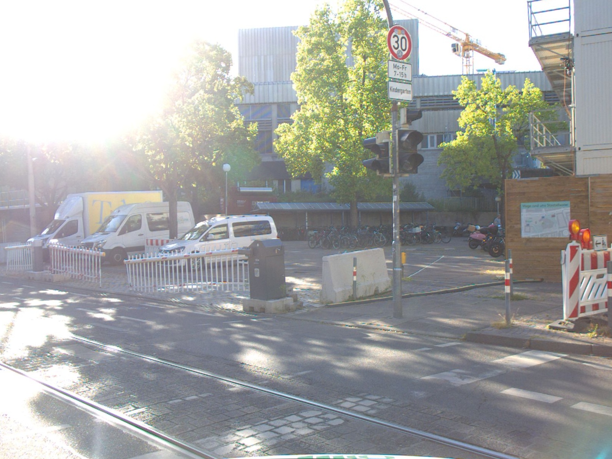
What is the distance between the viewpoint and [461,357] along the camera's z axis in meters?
7.58

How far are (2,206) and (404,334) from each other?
148ft

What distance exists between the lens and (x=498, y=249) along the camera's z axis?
23802 mm

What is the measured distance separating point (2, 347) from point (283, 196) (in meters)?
49.5

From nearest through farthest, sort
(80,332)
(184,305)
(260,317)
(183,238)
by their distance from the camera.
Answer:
1. (80,332)
2. (260,317)
3. (184,305)
4. (183,238)

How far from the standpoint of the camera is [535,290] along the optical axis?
1315 cm

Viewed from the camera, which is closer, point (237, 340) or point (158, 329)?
point (237, 340)

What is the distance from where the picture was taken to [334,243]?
32535 millimetres

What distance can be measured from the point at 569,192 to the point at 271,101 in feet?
171

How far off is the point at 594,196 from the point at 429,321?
6.67m

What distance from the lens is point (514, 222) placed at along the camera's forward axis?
15.8 meters

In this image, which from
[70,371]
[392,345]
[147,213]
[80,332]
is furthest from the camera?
[147,213]

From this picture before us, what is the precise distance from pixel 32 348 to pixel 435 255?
19.0 m

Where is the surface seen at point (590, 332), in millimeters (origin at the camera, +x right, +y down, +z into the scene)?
(3886, 1341, 8395)

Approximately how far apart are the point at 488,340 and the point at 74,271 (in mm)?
15419

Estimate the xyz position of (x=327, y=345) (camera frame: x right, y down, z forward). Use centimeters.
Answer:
(30, 154, 856)

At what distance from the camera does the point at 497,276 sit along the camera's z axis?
53.5 ft

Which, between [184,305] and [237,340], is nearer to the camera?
[237,340]

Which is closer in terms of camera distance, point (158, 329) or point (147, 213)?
point (158, 329)

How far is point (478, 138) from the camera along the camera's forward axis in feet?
141

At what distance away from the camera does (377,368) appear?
22.8 feet

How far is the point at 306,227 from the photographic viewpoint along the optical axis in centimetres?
5053

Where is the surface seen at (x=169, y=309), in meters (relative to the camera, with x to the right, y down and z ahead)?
(-2.95, 1.65, 13.39)
